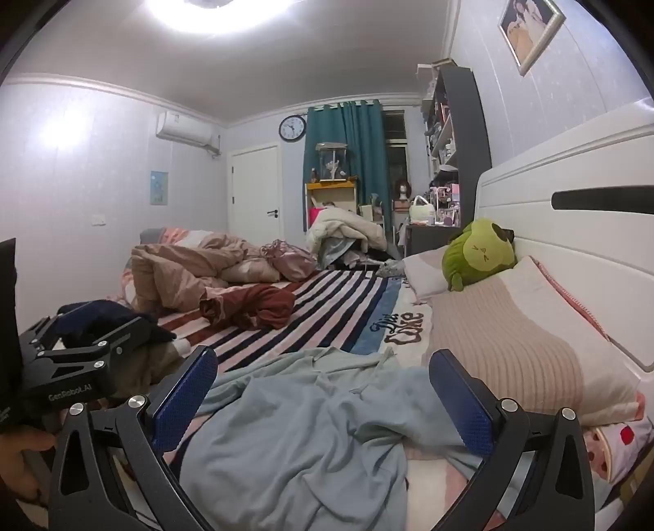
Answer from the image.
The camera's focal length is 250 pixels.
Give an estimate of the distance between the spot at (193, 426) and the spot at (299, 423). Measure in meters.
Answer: Looks like 0.182 m.
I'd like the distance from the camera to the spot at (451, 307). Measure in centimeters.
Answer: Around 63.1 cm.
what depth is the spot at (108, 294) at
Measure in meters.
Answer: Roughly 1.826 m from the viewpoint.
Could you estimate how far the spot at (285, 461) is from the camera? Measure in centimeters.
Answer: It's 26.7 cm away.
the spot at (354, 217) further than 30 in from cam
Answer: Yes.
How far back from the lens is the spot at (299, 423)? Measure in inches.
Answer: Looks like 13.5 in.
